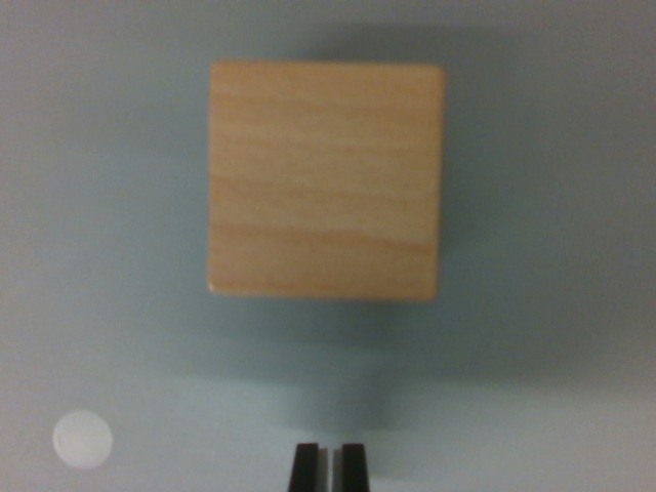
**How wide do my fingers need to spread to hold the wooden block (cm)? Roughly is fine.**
4 cm

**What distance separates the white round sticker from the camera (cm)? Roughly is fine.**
17 cm

